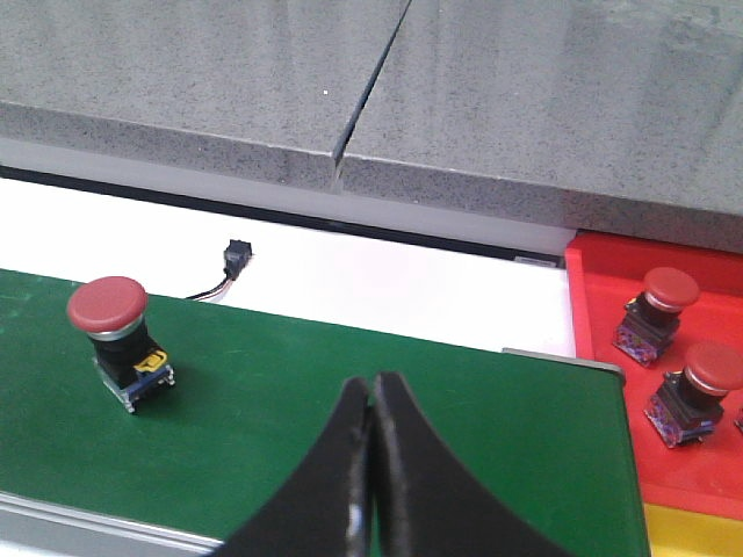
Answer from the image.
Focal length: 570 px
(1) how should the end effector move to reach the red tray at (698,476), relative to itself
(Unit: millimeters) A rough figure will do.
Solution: 218 right, 198 down, 217 forward
